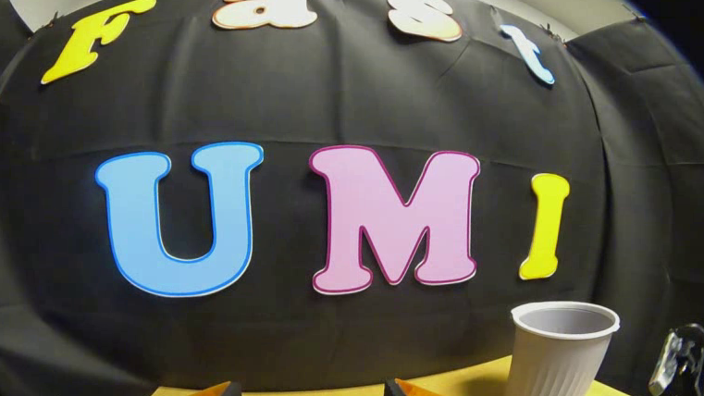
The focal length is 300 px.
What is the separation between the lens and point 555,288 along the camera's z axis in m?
0.754

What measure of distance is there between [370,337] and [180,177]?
523 millimetres

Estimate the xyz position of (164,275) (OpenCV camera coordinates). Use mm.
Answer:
(-335, 146, 434)

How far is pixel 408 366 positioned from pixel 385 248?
35.1 cm

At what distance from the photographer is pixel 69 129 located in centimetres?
38.1

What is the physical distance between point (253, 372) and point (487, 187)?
710mm

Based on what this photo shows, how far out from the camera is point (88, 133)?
0.397 meters

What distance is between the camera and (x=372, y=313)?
56.0cm

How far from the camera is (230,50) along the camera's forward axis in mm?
490

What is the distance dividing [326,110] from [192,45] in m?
0.320

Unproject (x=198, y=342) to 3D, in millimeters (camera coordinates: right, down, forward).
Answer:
(-300, 317, 458)

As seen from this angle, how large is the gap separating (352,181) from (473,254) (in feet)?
1.130

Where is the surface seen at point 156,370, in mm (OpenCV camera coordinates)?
(-414, 406, 426)

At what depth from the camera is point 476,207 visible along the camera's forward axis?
2.106ft

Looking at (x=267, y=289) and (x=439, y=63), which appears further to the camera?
(x=439, y=63)

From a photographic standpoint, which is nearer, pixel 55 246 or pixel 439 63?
pixel 55 246

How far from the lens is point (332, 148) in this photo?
53.4 centimetres

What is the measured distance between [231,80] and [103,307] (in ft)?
1.870

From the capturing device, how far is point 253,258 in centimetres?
49.0

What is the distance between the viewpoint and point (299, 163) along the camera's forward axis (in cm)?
52.0
